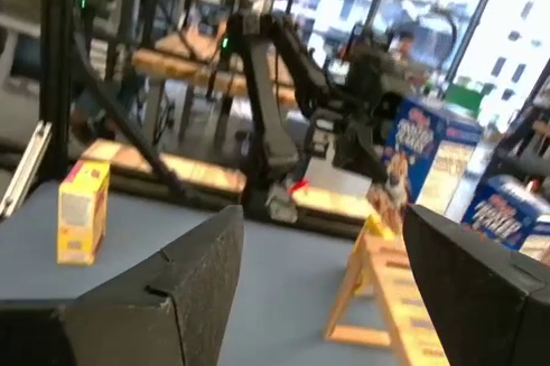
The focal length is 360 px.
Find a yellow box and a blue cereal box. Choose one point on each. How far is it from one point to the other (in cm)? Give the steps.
Yellow box: pixel (84, 186), depth ≈ 44.9 cm
Blue cereal box: pixel (510, 215), depth ≈ 35.0 cm
Difference across the image ≈ 47.1 cm
Depth difference = 44.9 - 35.0 = 9.9 cm
Total distance = √(difference across the image² + depth difference²) = √(47.1² + 9.9²) = 48.1 cm
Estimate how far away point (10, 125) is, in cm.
230.8
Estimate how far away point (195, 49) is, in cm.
175.5
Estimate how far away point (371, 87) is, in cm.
46.3
